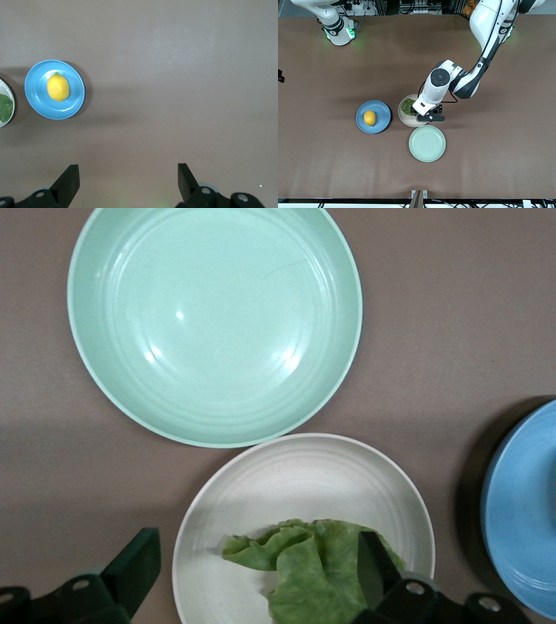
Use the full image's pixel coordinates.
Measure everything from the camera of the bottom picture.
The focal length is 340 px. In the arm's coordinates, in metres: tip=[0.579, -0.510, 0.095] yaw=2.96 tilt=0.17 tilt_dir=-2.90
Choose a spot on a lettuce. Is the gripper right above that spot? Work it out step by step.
Lettuce: at (312, 576)
Spot straight below the gripper: (248, 499)
Error right in the image ≈ 0.045 m
Error up in the image ≈ -0.059 m
Image right, in the arm's axes = (cos(yaw), sin(yaw)) = (cos(2.96), sin(2.96)) = (-0.984, 0.181)
Image up, in the arm's axes = (-sin(yaw), cos(yaw)) = (-0.181, -0.984)
Move = error right × image right + error up × image up = 0.045 × (-0.984, 0.181) + (-0.059) × (-0.181, -0.984) = (-0.034, 0.066) m
Goal = tip + move = (0.579, -0.510) + (-0.034, 0.066) = (0.545, -0.444) m
Distance to move = √((-0.034)² + 0.066²) = 0.074 m
Lined up (within 0.02 m)? 0.074 ≥ 0.02, so no
